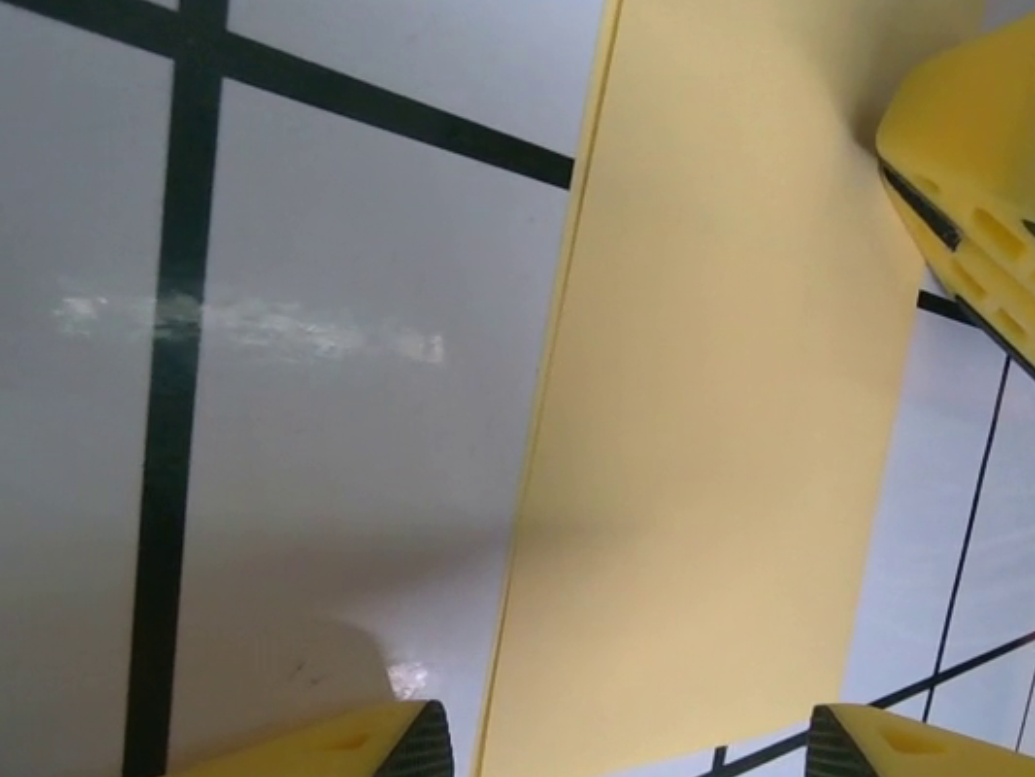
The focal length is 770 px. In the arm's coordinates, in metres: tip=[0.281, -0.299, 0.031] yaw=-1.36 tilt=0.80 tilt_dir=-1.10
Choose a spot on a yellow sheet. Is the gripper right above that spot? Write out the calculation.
Yellow sheet: pixel (734, 307)
Going straight down, the gripper lands at: (518, 667)
Offset right in the image ~ 0.044 m
Offset up in the image ~ 0.048 m
Image right, in the arm's axes = (cos(yaw), sin(yaw)) = (cos(-1.36), sin(-1.36)) = (0.209, -0.978)
Image up, in the arm's axes = (-sin(yaw), cos(yaw)) = (0.978, 0.209)
Move = offset right * image right + offset up * image up = 0.044 * (0.209, -0.978) + 0.048 * (0.978, 0.209) = (0.056, -0.033) m
Goal = tip + move = (0.281, -0.299) + (0.056, -0.033) = (0.337, -0.332) m
Length of the move = sqrt(0.056**2 + (-0.033)**2) = 0.065 m
Lined up (within 0.02 m)? 0.065 >= 0.02, so no
